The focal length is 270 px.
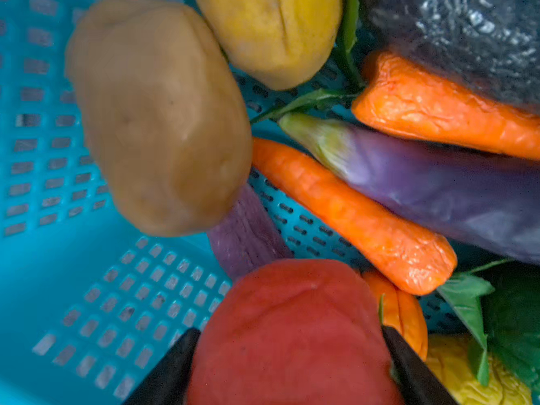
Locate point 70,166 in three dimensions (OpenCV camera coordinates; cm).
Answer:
(-9.8, -1.7, 14.3)

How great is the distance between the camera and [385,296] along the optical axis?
0.149m

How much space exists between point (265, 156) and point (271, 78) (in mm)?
46

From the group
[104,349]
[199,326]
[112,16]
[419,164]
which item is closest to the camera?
[112,16]

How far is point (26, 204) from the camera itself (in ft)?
0.452

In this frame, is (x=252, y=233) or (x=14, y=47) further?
(x=252, y=233)

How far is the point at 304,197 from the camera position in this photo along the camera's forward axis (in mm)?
152

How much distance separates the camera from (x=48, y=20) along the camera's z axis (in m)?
0.101

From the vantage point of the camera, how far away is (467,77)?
102 millimetres

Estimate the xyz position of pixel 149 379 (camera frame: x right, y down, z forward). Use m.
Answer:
(-0.030, 0.042, 0.075)

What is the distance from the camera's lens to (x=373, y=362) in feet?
0.234

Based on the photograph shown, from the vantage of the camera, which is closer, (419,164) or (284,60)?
(284,60)

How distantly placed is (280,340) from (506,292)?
0.472 feet

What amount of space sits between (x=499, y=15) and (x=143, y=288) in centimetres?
20.9

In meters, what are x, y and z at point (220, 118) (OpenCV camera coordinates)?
(-0.017, -0.029, 0.100)

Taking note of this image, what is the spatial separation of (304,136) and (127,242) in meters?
0.134

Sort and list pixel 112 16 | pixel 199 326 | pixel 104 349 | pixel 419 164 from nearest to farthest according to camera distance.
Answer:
pixel 112 16 → pixel 419 164 → pixel 104 349 → pixel 199 326

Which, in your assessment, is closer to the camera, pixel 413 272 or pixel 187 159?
pixel 187 159

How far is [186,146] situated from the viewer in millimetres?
95

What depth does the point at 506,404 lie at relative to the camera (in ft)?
0.497

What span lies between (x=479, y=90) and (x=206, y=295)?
183 millimetres

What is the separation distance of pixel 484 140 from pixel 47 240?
0.740 feet

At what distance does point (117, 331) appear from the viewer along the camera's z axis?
156mm
